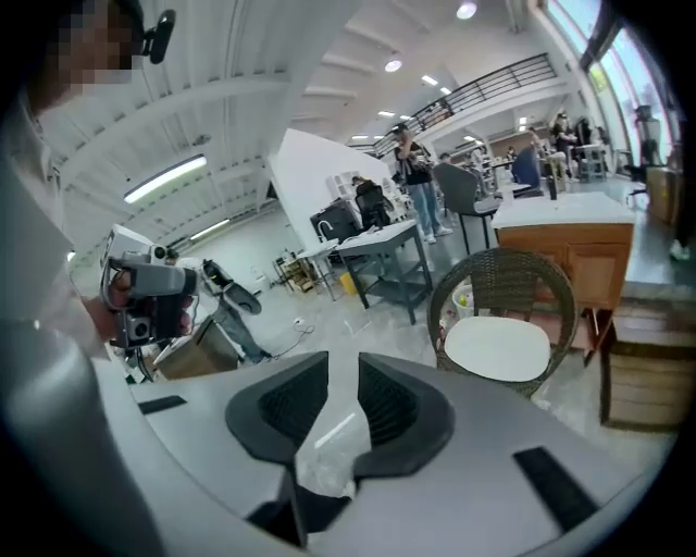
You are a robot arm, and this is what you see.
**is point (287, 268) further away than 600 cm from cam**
Nope.

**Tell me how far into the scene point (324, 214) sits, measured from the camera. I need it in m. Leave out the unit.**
2.662

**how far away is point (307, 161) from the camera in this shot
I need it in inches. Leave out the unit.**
132.3

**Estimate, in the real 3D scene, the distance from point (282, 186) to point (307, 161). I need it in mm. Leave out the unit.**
1098

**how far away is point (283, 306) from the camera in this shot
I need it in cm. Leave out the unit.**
310.1

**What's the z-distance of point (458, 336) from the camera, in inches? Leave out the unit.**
23.1

